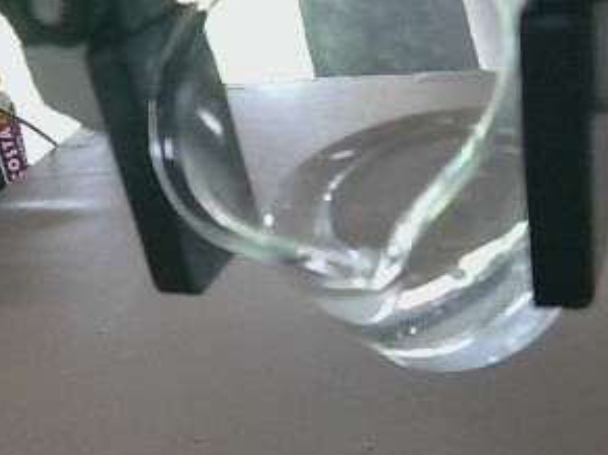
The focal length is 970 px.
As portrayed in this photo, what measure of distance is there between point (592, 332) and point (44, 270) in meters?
0.436

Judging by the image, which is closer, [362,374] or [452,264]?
[452,264]

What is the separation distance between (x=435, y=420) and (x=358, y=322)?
0.367 m

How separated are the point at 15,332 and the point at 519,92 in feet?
2.002

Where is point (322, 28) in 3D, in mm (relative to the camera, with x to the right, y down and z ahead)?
(3, -27, 138)

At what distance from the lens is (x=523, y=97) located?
0.373 ft

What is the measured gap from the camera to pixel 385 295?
13.4 cm

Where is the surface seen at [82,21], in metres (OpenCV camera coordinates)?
(-0.029, -0.027, 0.130)

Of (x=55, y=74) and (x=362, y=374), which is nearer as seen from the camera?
(x=55, y=74)

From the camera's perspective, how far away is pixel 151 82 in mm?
139

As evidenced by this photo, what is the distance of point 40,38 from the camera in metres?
0.133

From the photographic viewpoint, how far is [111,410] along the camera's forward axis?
0.553m

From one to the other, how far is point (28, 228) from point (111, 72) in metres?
0.780

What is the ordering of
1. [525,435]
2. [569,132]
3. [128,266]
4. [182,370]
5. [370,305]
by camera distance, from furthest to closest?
1. [128,266]
2. [182,370]
3. [525,435]
4. [370,305]
5. [569,132]

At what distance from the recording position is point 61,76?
137 mm

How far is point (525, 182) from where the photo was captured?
0.119m

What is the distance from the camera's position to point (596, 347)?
20.97 inches

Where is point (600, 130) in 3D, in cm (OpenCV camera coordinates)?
(3.6, -1.2, 12.0)

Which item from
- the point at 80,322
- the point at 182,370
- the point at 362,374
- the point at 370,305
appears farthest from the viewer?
the point at 80,322

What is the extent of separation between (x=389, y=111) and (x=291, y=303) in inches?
20.33

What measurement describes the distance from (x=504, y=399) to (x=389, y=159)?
387mm

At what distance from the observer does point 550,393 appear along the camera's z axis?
19.60 inches

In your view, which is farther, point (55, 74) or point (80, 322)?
point (80, 322)
